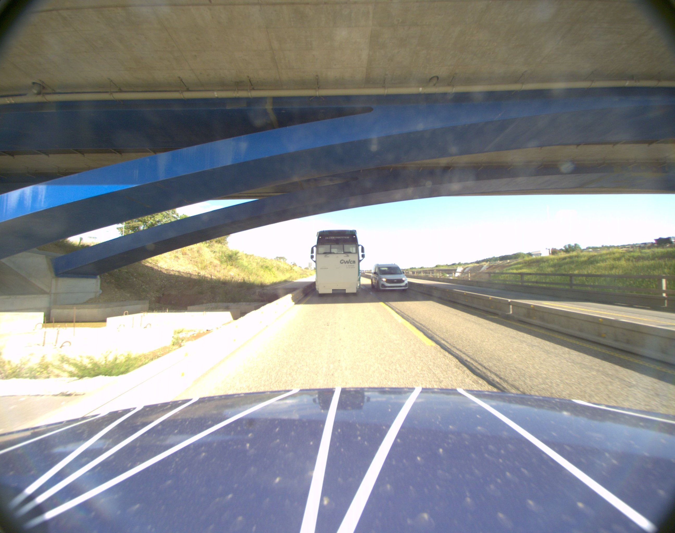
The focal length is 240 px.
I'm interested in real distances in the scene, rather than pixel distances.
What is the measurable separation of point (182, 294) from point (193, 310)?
560 centimetres

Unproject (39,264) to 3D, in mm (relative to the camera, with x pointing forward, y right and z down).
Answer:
(11861, -14960, -220)

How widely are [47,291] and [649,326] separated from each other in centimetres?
2326

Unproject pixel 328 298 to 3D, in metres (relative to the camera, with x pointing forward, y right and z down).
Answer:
(13.13, -0.58, 1.64)

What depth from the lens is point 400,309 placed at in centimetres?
924

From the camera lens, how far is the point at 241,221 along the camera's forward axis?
40.3 ft

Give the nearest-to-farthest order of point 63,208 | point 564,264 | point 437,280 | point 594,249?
point 63,208 < point 437,280 < point 564,264 < point 594,249

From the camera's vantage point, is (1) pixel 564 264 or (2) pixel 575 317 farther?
(1) pixel 564 264

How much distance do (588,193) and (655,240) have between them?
1663 inches

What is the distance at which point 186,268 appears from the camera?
75.8 ft

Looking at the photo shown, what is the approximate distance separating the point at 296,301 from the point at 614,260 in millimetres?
58029

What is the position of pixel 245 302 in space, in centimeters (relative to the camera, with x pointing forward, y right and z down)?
(1672, -655, 233)

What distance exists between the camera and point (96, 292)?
13973mm

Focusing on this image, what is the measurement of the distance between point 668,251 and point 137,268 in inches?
2664

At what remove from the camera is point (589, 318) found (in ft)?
22.9

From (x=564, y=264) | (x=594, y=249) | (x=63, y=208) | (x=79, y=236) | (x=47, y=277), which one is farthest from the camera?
(x=594, y=249)

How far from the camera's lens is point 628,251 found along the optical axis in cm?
4129

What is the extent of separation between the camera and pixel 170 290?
18411 millimetres

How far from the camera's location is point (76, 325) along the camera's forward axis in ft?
35.7

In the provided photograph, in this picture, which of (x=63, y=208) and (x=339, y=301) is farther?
(x=339, y=301)

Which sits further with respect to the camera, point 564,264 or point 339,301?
point 564,264

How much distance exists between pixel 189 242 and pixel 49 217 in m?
5.99

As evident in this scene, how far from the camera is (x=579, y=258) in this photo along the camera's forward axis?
48.8 metres
